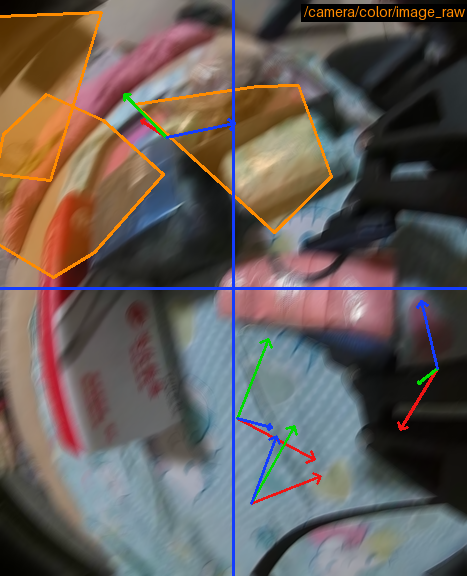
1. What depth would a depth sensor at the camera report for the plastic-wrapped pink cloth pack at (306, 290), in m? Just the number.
0.102
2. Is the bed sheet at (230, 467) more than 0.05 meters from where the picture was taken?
Yes
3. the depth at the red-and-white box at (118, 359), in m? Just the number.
0.109
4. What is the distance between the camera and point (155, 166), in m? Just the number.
0.102
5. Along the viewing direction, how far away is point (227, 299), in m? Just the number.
0.123
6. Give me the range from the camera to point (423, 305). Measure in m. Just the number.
0.091
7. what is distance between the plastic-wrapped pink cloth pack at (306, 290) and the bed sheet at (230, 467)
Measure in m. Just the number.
0.122
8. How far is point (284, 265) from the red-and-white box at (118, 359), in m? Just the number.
0.109
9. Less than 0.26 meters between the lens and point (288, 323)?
Yes
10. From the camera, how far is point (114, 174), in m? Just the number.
0.118
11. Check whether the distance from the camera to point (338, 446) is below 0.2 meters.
Yes
